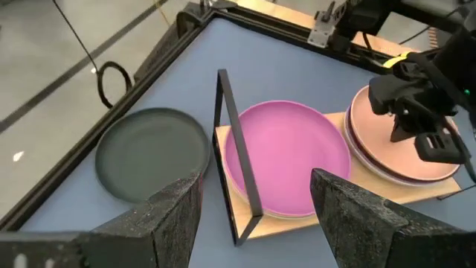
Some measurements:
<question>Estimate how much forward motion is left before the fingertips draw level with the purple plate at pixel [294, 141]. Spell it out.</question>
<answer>two hundred eighty-seven millimetres</answer>
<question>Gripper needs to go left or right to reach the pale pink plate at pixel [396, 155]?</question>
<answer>right</answer>
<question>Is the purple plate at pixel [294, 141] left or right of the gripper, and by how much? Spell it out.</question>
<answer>right eighty-two millimetres</answer>
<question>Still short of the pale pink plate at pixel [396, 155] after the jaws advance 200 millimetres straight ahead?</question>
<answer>yes</answer>
